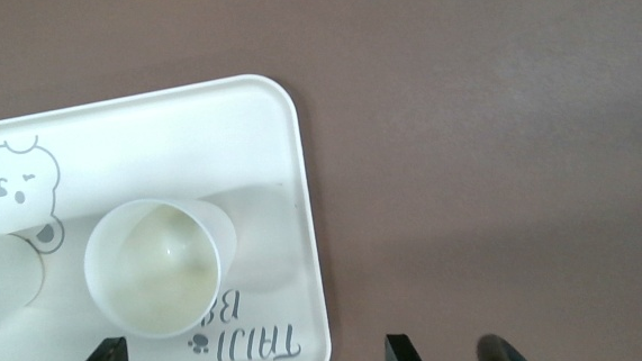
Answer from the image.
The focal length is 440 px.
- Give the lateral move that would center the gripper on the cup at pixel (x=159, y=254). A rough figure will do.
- Left 80 millimeters.
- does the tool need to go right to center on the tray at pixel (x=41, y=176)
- No.
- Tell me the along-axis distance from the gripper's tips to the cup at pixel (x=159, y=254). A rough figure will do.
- 155 millimeters.
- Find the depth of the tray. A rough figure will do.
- 326 millimeters.
